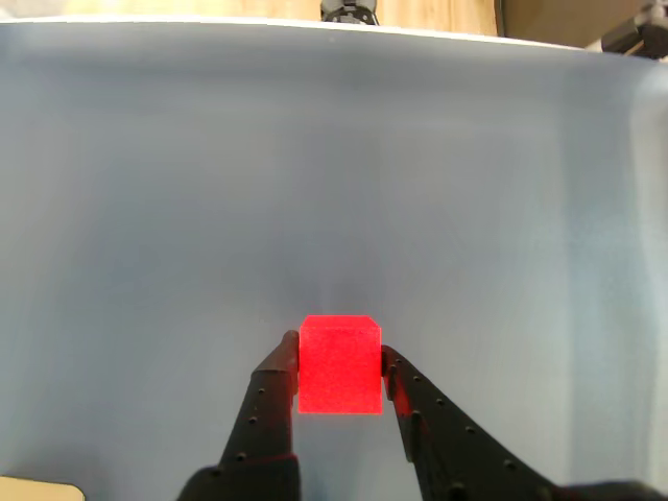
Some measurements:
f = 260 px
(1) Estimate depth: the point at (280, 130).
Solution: 193 mm
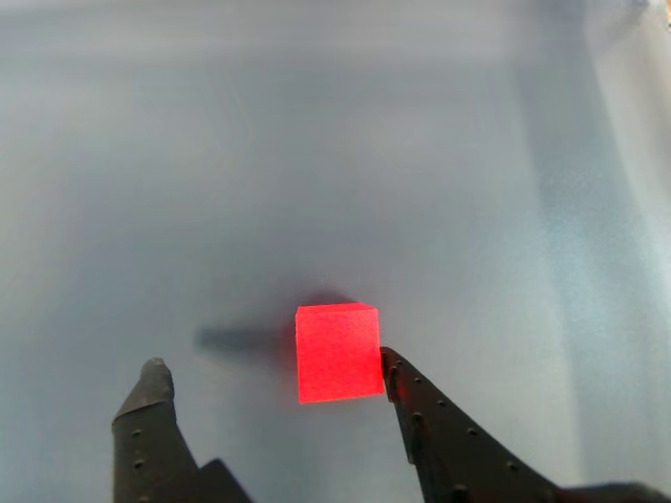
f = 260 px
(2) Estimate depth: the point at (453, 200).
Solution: 155 mm
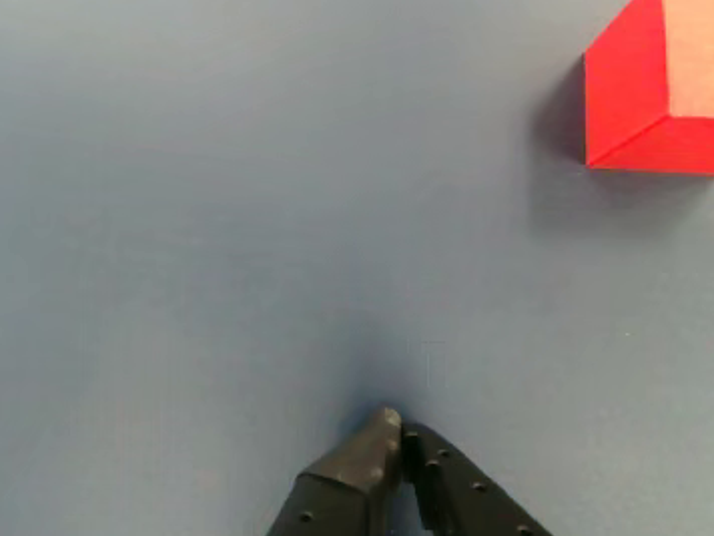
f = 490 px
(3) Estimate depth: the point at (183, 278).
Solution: 132 mm
